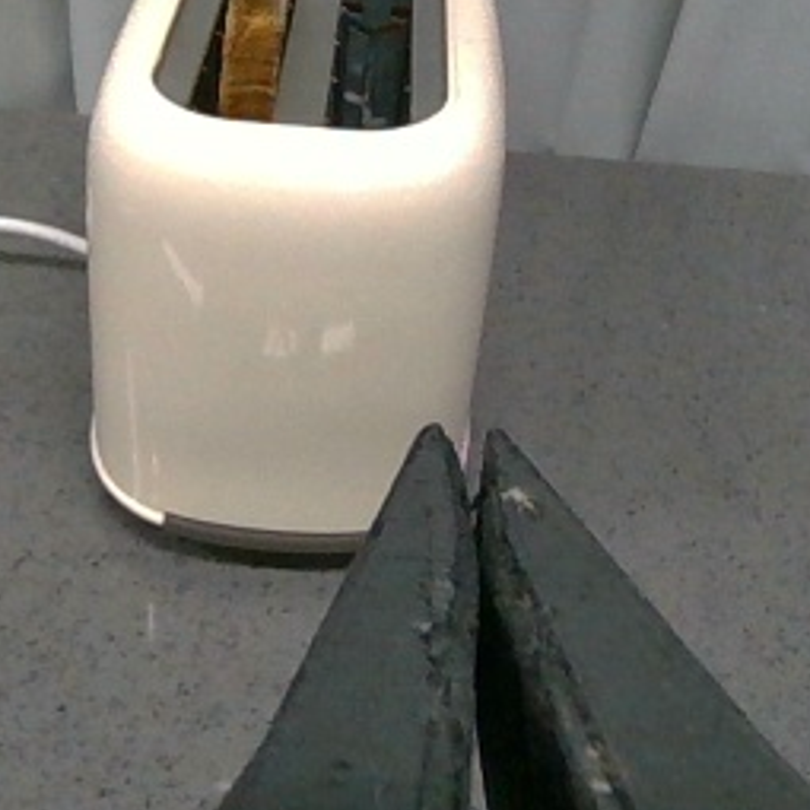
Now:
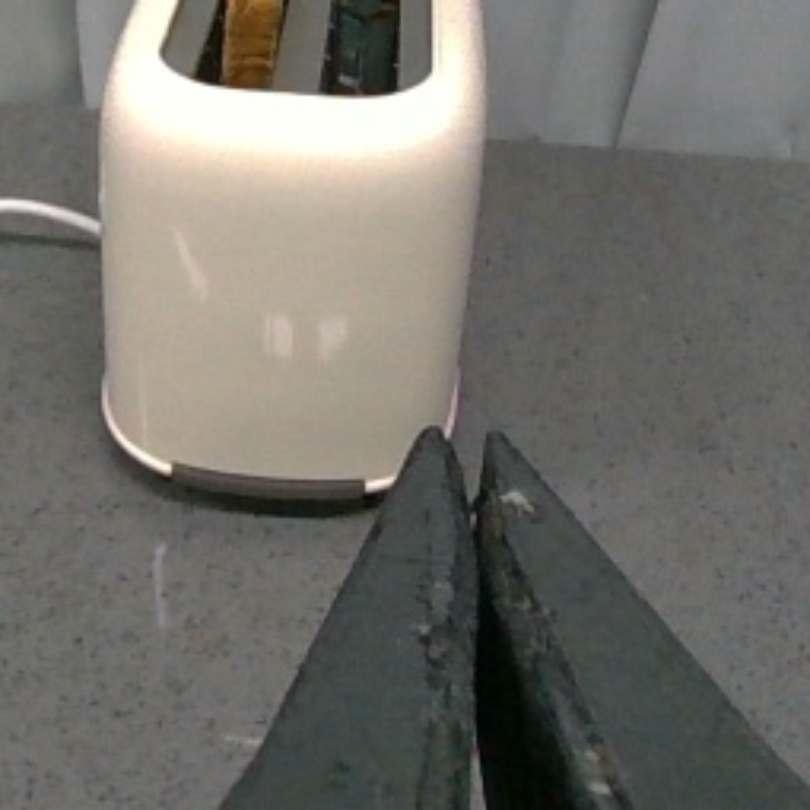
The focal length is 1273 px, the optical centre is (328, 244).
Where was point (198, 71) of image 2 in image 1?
[195, 94]
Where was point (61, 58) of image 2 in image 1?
[52, 62]
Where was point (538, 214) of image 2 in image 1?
[552, 233]
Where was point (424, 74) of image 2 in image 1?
[438, 100]
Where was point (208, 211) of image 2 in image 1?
[203, 251]
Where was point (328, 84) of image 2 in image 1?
[335, 106]
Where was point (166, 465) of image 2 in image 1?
[158, 514]
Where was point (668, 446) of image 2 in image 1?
[692, 490]
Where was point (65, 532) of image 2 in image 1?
[49, 584]
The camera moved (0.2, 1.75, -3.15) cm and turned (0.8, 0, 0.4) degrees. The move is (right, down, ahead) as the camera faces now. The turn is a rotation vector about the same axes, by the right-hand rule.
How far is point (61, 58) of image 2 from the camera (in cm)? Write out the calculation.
Same point in image 1: (52, 62)
Lens distortion: small
Corrected for the turn = (52, 62) rotated by (-0.8, 0, -0.4) degrees = (51, 82)
Shift in y = 82 - 58 = 24 px
Pixels from centre = 82 - 244 = -162 px
Depth = (focal length * move down - pixels from centre * move ahead) / shift = (1273 * 1.75 - (-162) * (-3.15)) / 24 = (2227.75 - 510.3) / 24 = 1717.45 / 24 = 71.6 cm
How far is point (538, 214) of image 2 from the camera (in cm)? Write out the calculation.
Same point in image 1: (552, 233)
Lens distortion: small
Corrected for the turn = (552, 233) rotated by (-0.8, 0, -0.4) degrees = (552, 249)
Shift in y = 249 - 214 = 35 px
Pixels from centre = 249 - 244 = 5 px
Depth = (focal length * move down - pixels from centre * move ahead) / shift = (1273 * 1.75 - 5 * (-3.15)) / 35 = (2227.75 - (-15.75)) / 35 = 2243.5 / 35 = 64.1 cm
